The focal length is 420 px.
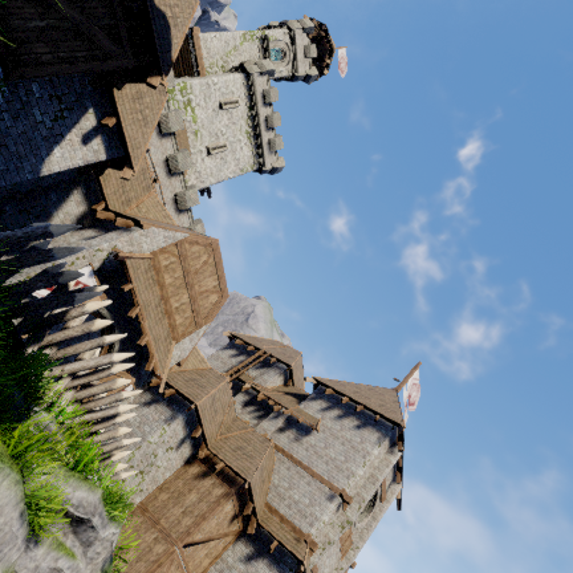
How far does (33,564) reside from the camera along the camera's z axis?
8027 mm

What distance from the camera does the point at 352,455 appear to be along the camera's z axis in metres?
24.8

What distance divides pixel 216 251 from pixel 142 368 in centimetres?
570

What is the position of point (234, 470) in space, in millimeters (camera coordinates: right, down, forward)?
(-2329, 8454, 20906)

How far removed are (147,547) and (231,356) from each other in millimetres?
15523

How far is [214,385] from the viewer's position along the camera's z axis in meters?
23.4

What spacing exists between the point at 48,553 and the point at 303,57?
51.9 meters

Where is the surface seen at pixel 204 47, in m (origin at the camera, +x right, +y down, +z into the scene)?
(-7.80, -23.26, 39.92)

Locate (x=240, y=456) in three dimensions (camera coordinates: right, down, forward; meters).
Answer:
(-2.16, 8.36, 22.21)

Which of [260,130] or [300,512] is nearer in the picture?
[300,512]

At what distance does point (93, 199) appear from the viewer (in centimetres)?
1772

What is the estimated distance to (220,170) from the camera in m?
42.6

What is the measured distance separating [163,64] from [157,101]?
5.11m

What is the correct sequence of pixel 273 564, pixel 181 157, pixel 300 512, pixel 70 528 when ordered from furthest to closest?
pixel 181 157, pixel 300 512, pixel 273 564, pixel 70 528

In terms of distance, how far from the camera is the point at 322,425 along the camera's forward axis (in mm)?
26860

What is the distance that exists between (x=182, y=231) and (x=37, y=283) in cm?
978

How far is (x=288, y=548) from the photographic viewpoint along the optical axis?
20548mm

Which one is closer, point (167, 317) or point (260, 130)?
point (167, 317)

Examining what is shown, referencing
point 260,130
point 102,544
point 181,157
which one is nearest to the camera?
point 102,544

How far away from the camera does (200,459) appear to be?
22130mm

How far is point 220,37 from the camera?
4077 cm

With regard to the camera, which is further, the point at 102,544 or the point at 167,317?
the point at 167,317

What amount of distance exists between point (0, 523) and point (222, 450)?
16.2 m
